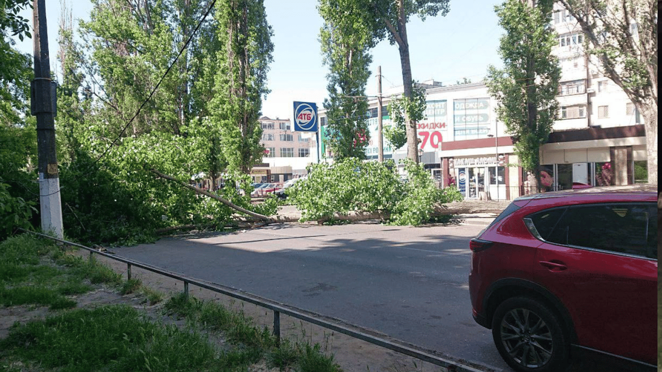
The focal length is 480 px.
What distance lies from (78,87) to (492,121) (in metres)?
37.1

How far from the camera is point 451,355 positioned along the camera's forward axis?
5016mm

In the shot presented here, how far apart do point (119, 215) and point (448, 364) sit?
1519cm

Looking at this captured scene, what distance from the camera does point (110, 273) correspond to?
872cm

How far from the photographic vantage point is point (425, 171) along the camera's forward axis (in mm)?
19391

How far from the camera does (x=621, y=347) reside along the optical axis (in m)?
3.66

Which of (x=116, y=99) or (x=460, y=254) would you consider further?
(x=116, y=99)

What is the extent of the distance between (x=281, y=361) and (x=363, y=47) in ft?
86.6

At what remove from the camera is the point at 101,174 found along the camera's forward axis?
1605 cm

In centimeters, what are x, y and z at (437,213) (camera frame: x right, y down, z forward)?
(420, 110, 1900)

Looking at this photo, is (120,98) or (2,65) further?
(120,98)

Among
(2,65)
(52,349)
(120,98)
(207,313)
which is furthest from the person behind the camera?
(120,98)

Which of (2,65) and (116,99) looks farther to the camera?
(116,99)

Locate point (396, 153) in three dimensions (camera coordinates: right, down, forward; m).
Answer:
(7.76, -3.86, 56.91)

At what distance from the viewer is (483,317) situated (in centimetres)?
468

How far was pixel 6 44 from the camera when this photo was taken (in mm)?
11797

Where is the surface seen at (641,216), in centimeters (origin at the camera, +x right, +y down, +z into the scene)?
(245, 24, 380)

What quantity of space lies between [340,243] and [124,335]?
367 inches

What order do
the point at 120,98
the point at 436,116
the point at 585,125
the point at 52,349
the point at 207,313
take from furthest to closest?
the point at 436,116 → the point at 585,125 → the point at 120,98 → the point at 207,313 → the point at 52,349

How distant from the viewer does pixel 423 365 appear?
4.60 m

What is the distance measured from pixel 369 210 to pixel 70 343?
15087 millimetres

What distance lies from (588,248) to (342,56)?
29.2m

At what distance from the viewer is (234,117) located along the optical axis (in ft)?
77.1
